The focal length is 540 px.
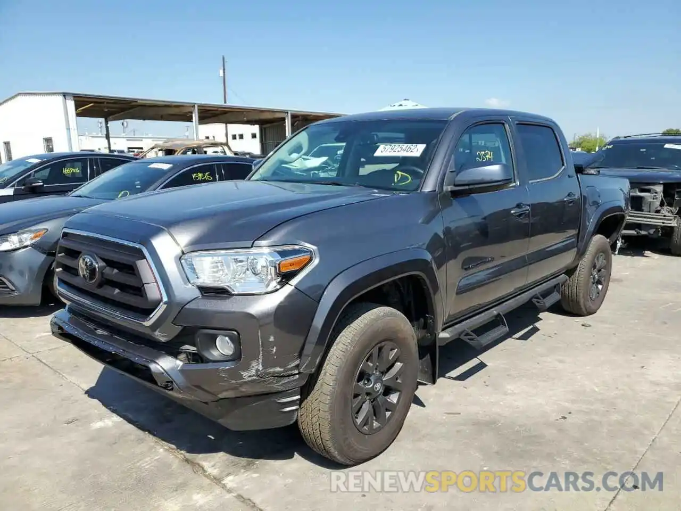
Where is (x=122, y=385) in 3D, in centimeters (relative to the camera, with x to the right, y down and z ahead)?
(-157, 94, 389)

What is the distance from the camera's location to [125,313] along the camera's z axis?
257cm

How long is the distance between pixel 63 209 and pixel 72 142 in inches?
828

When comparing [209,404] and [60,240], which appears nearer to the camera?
[209,404]

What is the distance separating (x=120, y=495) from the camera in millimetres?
2670

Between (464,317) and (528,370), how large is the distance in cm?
101

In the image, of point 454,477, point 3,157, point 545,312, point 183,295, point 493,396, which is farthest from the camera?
point 3,157

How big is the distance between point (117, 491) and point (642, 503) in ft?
8.46

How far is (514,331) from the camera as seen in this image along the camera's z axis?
16.7 feet

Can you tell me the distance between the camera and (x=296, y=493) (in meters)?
2.69

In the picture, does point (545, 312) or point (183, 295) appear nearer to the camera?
point (183, 295)

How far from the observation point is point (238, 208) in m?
2.69

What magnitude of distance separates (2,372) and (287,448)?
8.26 feet

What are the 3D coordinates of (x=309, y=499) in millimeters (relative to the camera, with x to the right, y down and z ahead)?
(-153, 1195, 2646)

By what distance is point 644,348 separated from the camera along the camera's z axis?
4652mm

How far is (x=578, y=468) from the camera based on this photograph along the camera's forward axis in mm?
2889

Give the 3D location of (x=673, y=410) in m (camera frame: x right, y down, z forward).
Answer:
(2.18, 1.01, 3.53)

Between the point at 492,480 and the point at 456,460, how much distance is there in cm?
23

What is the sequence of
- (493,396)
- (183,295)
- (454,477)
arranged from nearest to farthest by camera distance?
1. (183,295)
2. (454,477)
3. (493,396)

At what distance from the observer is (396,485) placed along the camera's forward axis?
2758 mm

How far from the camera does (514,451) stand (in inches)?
120

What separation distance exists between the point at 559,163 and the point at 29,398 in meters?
4.54

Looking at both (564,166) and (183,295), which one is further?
(564,166)
